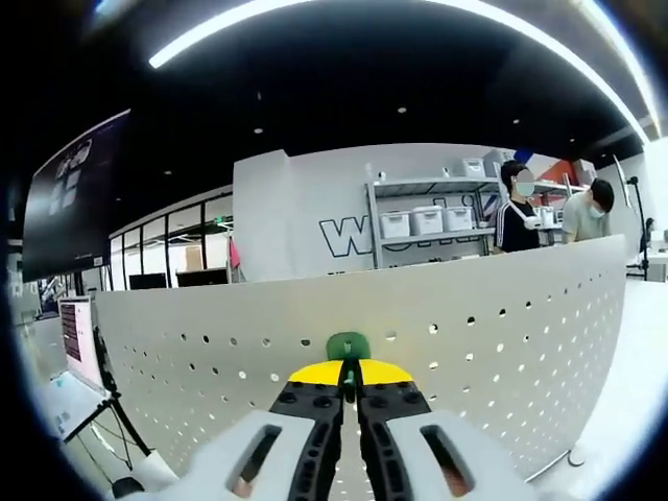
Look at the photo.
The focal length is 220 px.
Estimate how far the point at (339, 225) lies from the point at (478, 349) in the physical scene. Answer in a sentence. The straight-line distance between the point at (478, 349) and the point at (339, 225) is 2.54 metres.
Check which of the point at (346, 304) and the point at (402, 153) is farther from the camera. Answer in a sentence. Of the point at (346, 304) and the point at (402, 153), the more remote from the camera is the point at (402, 153).
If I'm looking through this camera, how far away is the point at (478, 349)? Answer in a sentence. Seen from the camera, the point at (478, 349) lies at a depth of 0.11 metres.
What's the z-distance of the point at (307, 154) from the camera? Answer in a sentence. The distance between the lens and the point at (307, 154) is 2.62 metres.
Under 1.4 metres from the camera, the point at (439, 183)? No.
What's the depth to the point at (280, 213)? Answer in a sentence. The point at (280, 213) has a depth from the camera of 2.52 metres.
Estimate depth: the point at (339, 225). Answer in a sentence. From the lens, the point at (339, 225) is about 2.61 metres away.
